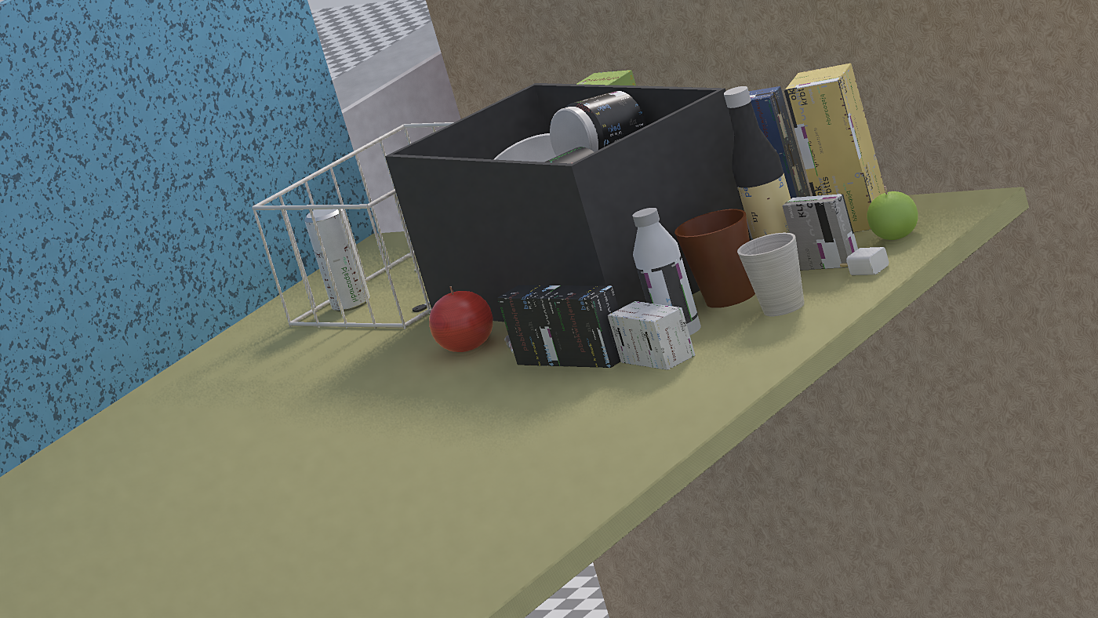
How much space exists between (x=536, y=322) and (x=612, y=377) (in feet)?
0.472

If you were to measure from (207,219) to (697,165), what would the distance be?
0.767 metres

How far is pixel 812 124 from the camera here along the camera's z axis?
5.028 metres

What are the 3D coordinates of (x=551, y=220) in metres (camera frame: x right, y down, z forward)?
(0.003, -0.108, 4.954)

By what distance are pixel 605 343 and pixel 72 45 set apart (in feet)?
2.899

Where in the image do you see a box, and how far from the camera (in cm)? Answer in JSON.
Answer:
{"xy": [561, 325], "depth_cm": 485.3}

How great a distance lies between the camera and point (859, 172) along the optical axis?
503.2cm

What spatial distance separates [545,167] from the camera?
491.9 centimetres

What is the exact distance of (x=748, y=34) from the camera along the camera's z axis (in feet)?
18.184

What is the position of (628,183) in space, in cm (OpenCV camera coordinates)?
(9.7, -15.2, 493.5)

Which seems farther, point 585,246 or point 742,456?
point 742,456

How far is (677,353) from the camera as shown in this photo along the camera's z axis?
4.763 metres

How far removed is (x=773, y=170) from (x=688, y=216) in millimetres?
122

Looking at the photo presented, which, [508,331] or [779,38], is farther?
[779,38]

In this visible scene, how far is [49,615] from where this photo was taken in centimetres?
454.9

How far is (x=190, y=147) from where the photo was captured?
17.717 feet

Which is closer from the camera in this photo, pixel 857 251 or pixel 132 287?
pixel 857 251

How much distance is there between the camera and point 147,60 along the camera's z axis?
534.1 cm
